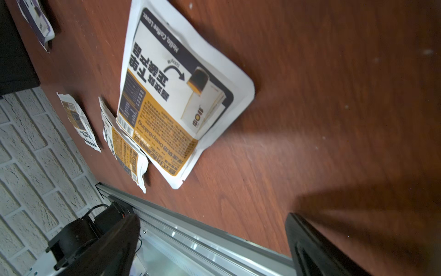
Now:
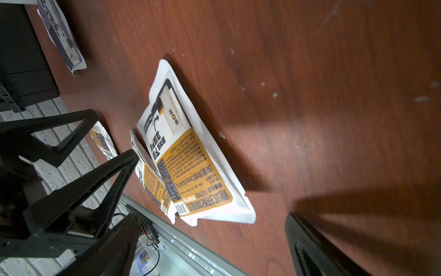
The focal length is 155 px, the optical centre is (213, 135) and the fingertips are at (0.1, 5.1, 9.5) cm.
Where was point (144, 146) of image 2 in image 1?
[111, 110]
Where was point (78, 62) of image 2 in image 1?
[47, 32]
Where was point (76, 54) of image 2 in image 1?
[45, 23]
